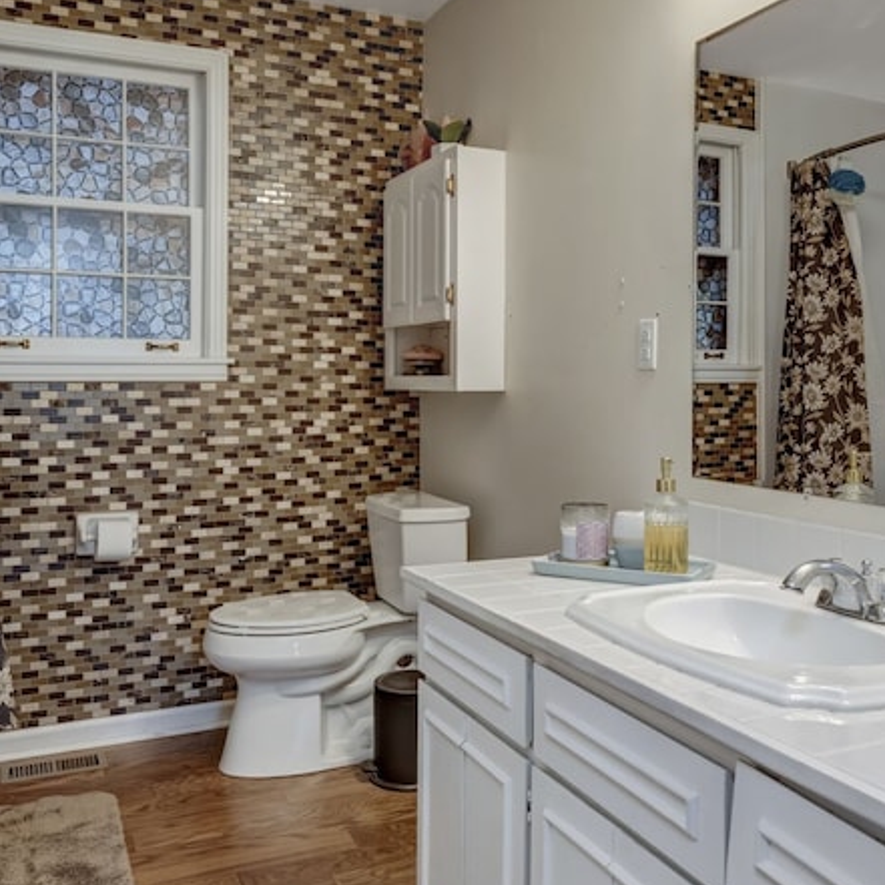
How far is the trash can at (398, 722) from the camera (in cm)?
294.1
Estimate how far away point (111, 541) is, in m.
3.13
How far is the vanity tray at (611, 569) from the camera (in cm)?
193.3
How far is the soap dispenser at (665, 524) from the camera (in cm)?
191.9
